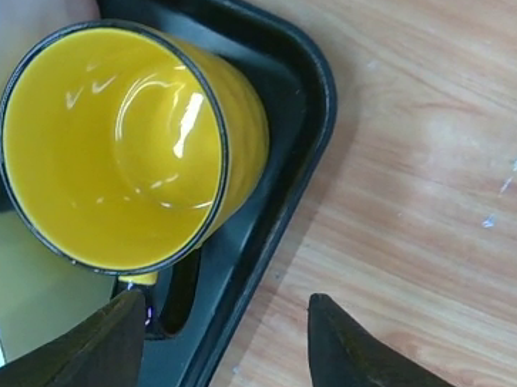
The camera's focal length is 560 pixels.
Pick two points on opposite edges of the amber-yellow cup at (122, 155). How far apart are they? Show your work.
Actual size ≈ 8.7 cm
Edge pixels: (74, 261), (176, 39)
Size in the image = √((176 − 74)² + (261 − 39)²) = 244 px
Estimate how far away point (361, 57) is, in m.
0.245
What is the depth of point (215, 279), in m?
0.285
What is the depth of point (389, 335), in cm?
27.1
